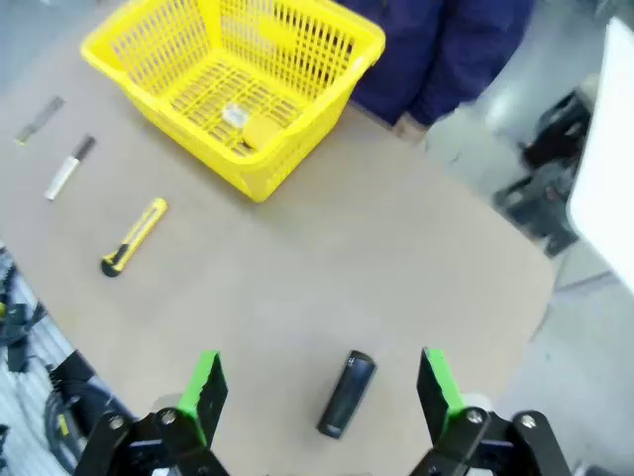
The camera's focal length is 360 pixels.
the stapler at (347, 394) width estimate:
0.036 meters
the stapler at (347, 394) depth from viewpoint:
0.417 meters
